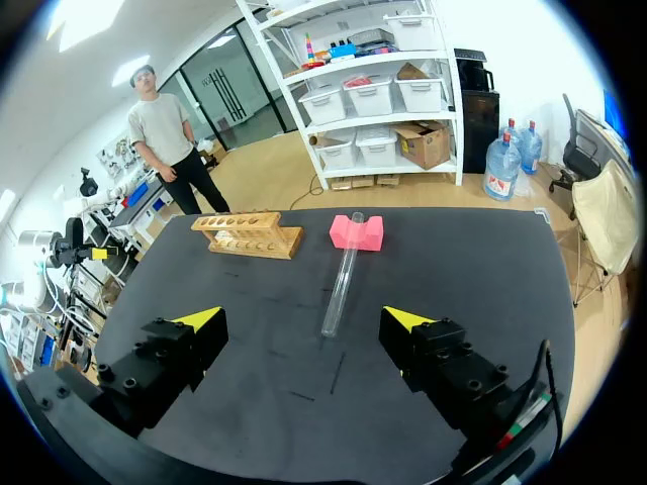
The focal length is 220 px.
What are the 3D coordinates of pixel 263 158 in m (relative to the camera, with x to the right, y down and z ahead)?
(-0.689, -1.153, 2.996)

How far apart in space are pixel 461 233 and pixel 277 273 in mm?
329

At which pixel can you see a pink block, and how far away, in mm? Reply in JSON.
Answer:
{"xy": [362, 232], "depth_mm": 337}

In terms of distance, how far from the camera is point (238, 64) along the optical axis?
101.82 inches

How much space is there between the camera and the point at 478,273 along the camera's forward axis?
23.7cm

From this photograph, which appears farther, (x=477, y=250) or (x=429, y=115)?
(x=429, y=115)

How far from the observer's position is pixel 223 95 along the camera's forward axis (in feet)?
10.40

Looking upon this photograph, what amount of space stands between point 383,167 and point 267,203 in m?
1.15

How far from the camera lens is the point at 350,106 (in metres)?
1.36

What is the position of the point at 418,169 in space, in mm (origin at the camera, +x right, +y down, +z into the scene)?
(786, -480, 1358)

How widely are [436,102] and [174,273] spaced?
60.39 inches

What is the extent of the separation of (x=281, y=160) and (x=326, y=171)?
1.16m

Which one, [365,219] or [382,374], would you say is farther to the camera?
[365,219]

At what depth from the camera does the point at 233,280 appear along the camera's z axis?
0.40m

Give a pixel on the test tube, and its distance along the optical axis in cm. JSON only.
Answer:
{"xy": [341, 278], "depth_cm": 31.1}

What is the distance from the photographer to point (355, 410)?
0.18 metres

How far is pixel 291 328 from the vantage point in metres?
0.29

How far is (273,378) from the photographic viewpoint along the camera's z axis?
0.24 metres

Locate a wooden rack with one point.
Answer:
[248,232]

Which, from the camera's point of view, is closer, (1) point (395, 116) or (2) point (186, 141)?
(1) point (395, 116)
